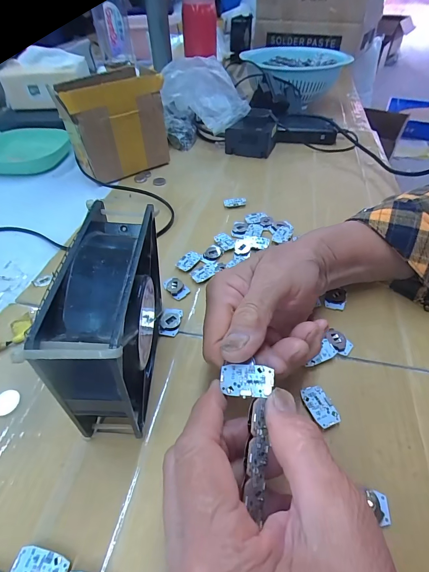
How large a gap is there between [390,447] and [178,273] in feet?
0.761

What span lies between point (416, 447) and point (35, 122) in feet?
2.290

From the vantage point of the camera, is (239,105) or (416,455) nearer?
(416,455)

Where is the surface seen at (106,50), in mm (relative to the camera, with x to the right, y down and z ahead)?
(-211, -458, 588)

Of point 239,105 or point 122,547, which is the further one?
point 239,105

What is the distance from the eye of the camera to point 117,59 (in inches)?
22.81

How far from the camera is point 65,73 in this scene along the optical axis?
526 mm

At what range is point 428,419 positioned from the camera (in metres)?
0.218

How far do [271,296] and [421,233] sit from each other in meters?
0.162

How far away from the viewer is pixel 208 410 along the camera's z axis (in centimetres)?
15.1

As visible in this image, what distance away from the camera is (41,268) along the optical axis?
34.0 centimetres

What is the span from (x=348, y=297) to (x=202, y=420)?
0.208 meters

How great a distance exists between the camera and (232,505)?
4.44 inches

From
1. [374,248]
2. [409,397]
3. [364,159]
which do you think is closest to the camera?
[409,397]

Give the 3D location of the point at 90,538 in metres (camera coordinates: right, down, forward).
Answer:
(-0.073, 0.149, 0.178)

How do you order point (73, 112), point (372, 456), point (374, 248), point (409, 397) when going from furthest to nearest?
point (73, 112) → point (374, 248) → point (409, 397) → point (372, 456)

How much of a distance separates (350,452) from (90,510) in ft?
0.564

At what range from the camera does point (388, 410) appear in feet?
0.732

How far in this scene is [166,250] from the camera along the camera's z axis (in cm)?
35.3

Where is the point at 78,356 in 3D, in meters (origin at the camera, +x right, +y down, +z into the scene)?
(-0.057, 0.030, 0.127)

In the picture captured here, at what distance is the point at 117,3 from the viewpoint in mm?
503

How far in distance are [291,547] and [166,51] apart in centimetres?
71.6
